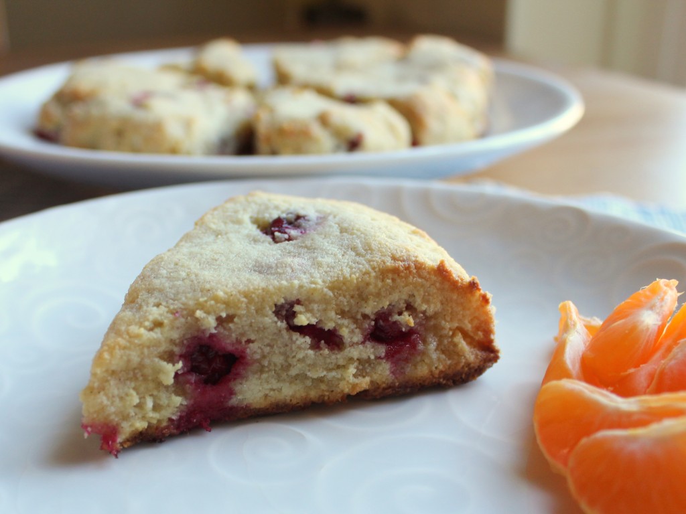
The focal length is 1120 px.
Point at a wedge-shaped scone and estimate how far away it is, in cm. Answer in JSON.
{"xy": [283, 319], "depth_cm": 26.9}
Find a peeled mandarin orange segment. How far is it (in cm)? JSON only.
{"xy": [630, 333], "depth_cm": 25.2}
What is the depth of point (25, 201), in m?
0.397
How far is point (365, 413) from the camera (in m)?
0.270
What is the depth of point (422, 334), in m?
0.280
